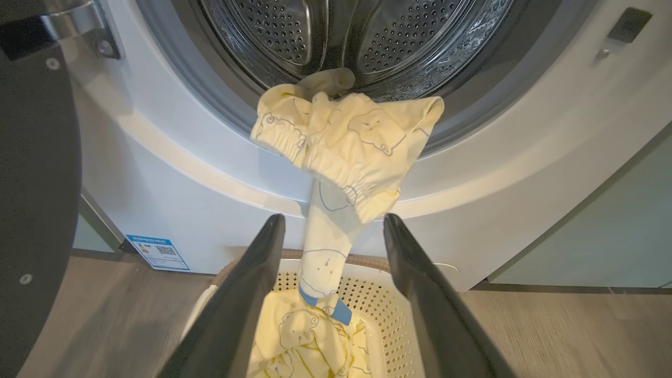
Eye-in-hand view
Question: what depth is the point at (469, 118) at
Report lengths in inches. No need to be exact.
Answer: The depth is 9 in.

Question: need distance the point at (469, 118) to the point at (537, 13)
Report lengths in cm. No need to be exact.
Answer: Around 9 cm, point to point.

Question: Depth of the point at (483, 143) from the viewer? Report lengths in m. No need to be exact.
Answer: It's roughly 0.26 m from the lens.

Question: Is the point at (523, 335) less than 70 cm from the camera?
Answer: Yes

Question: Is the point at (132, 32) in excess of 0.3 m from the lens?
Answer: No

